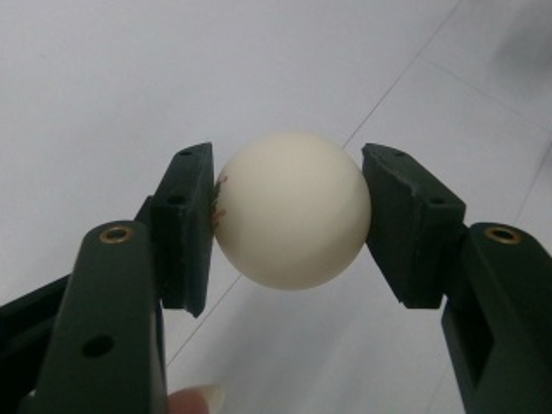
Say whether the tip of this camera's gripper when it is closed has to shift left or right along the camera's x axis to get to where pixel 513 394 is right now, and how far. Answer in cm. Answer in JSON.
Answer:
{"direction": "right", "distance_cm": 3.4}

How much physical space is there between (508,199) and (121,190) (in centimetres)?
19.6

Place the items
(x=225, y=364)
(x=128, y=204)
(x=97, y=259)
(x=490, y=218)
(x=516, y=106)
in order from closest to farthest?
(x=97, y=259) < (x=225, y=364) < (x=128, y=204) < (x=490, y=218) < (x=516, y=106)

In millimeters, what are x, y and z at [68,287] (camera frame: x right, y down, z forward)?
(-35, 13, 61)

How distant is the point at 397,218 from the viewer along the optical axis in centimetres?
9.0

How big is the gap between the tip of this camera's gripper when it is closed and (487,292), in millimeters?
58

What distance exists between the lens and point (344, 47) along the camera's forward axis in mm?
233

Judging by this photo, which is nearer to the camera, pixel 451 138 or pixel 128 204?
pixel 128 204

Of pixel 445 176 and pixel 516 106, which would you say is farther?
pixel 516 106

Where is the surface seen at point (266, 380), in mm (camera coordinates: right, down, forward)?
(-4, 68, 146)

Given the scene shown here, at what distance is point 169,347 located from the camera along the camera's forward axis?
14.7 centimetres

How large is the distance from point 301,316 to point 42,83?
0.587 feet

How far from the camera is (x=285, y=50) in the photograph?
8.89 inches

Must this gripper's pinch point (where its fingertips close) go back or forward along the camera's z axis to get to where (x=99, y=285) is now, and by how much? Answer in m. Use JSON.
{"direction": "back", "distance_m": 0.046}

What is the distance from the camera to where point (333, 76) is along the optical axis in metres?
0.221

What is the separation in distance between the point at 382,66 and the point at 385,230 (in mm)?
166

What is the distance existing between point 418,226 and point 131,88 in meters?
0.174

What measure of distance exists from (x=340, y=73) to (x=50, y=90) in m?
0.161

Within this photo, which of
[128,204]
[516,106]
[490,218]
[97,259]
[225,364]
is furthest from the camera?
[516,106]

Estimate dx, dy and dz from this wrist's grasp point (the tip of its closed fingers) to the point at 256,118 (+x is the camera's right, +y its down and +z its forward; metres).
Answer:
(-0.012, -0.043, 0.093)

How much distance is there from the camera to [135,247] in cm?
7.2

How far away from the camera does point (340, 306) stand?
16.3cm

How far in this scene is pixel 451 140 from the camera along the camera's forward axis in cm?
21.2

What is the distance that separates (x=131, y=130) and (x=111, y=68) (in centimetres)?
4.5

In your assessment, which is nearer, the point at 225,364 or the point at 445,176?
the point at 225,364

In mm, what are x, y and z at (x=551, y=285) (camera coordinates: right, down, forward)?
(46, 13, 64)

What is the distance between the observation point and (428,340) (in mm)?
161
